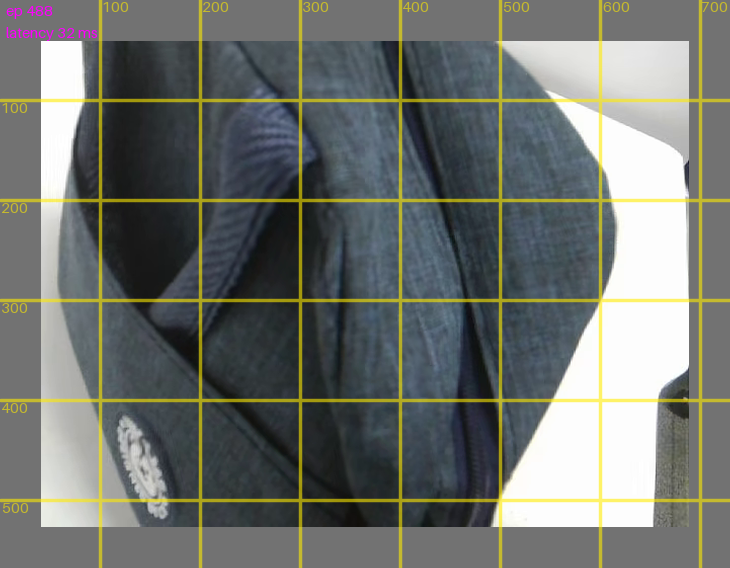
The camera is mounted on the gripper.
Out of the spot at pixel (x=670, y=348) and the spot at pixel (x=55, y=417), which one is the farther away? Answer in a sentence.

Out of the spot at pixel (x=670, y=348) and the spot at pixel (x=55, y=417), the one further from the camera is the spot at pixel (x=670, y=348).

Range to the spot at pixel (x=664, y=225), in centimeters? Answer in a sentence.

The estimated depth of the spot at pixel (x=664, y=225) from the camera is 41.5 cm.

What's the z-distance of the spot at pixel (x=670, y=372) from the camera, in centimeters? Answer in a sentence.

From the lens, the spot at pixel (x=670, y=372) is about 34.1 cm away.

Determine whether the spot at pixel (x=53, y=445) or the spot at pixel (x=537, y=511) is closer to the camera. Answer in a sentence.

Of the two, the spot at pixel (x=53, y=445) and the spot at pixel (x=537, y=511), the one nearest the camera is the spot at pixel (x=53, y=445).

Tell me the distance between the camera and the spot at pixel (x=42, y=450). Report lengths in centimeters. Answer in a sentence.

The distance from the camera to the spot at pixel (x=42, y=450) is 22.5 cm.

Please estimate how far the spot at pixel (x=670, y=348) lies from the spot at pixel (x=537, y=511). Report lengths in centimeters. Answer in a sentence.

The spot at pixel (x=670, y=348) and the spot at pixel (x=537, y=511) are 16.6 cm apart.

